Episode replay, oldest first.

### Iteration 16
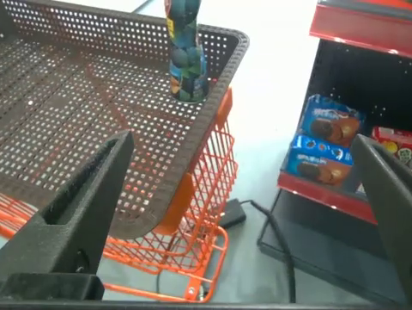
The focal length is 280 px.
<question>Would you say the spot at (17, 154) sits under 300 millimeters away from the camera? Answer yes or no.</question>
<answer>no</answer>
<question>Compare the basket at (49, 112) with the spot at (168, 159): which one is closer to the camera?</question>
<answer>the spot at (168, 159)</answer>
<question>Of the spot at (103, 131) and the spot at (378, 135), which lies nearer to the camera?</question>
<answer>the spot at (103, 131)</answer>

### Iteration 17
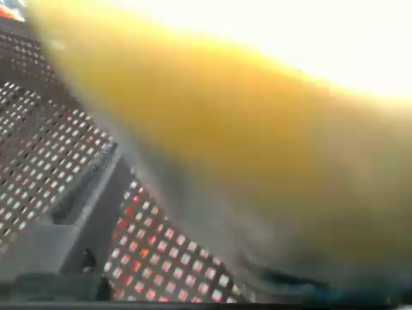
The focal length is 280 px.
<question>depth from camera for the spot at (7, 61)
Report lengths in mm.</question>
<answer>332 millimeters</answer>
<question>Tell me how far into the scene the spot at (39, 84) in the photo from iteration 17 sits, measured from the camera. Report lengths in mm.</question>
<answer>334 millimeters</answer>
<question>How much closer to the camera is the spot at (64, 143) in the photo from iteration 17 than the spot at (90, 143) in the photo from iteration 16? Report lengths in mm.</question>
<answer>105 millimeters</answer>
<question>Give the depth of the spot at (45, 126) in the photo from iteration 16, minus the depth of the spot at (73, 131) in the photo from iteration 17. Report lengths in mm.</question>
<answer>125 millimeters</answer>
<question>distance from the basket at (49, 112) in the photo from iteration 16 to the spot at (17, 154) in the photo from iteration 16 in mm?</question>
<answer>84 millimeters</answer>
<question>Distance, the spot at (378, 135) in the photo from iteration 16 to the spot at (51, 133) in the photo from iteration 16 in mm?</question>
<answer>663 millimeters</answer>
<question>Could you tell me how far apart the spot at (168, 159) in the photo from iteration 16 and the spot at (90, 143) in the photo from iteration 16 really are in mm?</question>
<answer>121 millimeters</answer>
